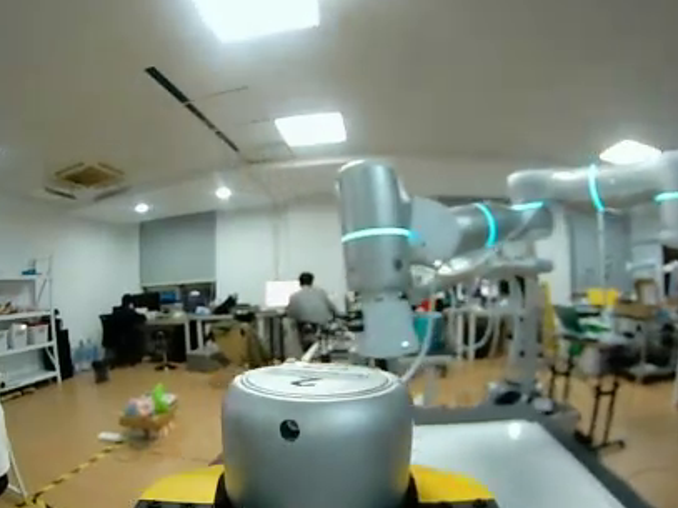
farther one between the silver probe @ x=315, y=440 and the point at x=530, y=312 = The point at x=530, y=312
the point at x=440, y=275 distance from lens = 5 ft
the point at x=102, y=112 camera range = 8 ft
the point at x=160, y=355 camera range = 16 ft
the point at x=259, y=197/the point at x=325, y=155 closer to camera = The point at x=325, y=155
